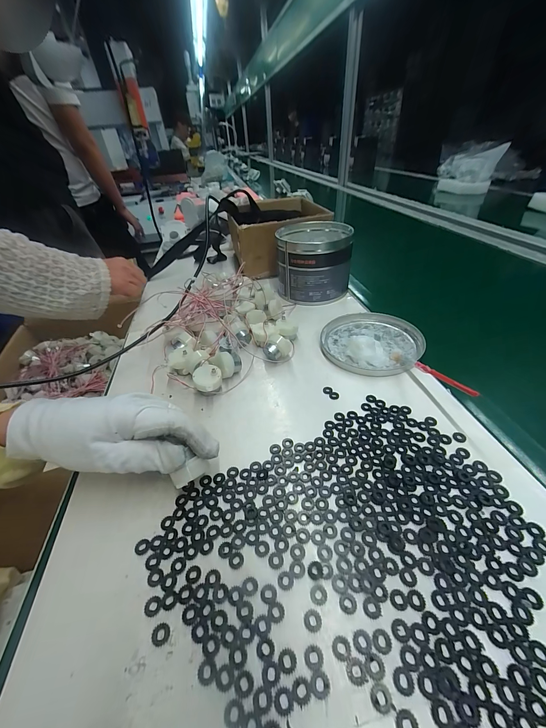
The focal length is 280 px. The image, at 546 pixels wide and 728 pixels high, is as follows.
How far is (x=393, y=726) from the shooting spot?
13.9 centimetres

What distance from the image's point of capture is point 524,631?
0.525ft

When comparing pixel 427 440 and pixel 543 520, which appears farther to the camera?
pixel 427 440

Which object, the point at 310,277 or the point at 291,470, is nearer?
the point at 291,470

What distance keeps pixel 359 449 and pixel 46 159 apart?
857mm

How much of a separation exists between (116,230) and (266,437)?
1.438m

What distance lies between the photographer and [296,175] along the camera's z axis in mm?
2196

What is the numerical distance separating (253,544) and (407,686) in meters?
0.110

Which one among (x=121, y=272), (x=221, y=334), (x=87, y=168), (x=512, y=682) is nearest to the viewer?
(x=512, y=682)

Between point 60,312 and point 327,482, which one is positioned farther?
point 60,312

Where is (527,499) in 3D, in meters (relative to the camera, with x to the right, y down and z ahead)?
(0.195, 0.103, 0.213)

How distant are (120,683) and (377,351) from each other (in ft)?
1.139

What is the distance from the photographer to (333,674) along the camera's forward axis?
153 millimetres

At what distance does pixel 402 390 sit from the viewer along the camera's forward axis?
31.0 centimetres

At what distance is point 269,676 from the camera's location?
0.154m

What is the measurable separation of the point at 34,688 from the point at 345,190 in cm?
172.5

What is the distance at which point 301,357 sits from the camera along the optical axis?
37.5 cm

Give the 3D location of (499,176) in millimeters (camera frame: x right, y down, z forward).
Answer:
(1019, -847, 1254)

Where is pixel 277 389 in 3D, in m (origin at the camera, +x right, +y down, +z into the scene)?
(0.005, 0.030, 0.331)

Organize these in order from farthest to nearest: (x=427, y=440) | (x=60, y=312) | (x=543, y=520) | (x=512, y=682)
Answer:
(x=60, y=312)
(x=427, y=440)
(x=543, y=520)
(x=512, y=682)

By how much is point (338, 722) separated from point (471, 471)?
188mm

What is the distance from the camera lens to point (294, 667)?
0.156 metres

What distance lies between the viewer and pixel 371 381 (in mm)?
325
